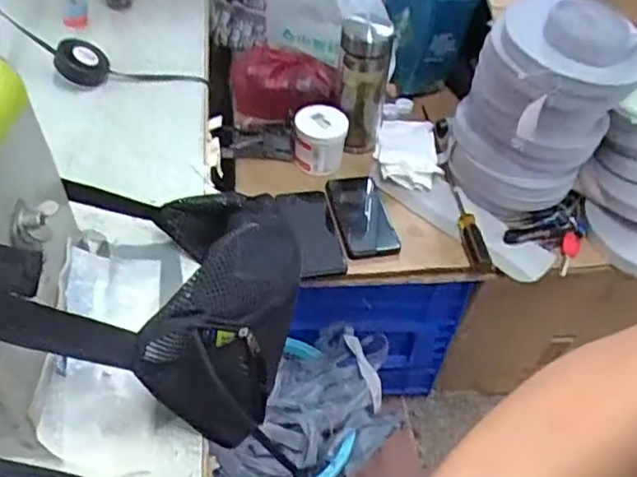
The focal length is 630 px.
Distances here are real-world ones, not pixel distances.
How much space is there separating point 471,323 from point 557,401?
30.56 inches

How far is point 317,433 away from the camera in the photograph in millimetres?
917

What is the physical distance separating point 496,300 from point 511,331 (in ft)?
0.45

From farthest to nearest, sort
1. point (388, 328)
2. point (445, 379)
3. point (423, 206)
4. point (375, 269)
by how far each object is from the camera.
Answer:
point (445, 379) → point (388, 328) → point (423, 206) → point (375, 269)

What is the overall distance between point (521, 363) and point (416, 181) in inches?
18.14

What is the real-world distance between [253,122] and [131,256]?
1.752 ft

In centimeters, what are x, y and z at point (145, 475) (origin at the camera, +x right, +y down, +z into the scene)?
(-11.2, 15.4, 40.9)

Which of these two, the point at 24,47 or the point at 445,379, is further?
the point at 445,379

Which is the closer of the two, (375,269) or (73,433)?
(73,433)

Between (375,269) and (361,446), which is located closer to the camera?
(375,269)

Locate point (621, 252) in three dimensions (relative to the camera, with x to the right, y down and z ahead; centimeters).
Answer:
(42.2, 1.9, 87.8)

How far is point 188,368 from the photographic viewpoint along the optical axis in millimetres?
387

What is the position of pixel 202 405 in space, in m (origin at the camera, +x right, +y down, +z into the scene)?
(-0.074, 0.107, 0.404)

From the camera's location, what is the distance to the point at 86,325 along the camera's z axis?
1.168ft

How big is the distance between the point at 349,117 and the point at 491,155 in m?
0.23

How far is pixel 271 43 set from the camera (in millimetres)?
1044

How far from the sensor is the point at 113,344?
368 millimetres

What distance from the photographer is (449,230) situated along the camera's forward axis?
0.89m

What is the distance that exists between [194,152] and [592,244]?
0.57 m

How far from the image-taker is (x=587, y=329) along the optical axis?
1.12m

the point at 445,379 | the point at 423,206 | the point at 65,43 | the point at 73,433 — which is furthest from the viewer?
the point at 445,379

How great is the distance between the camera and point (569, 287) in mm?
1002

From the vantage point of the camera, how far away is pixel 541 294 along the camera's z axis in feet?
3.31
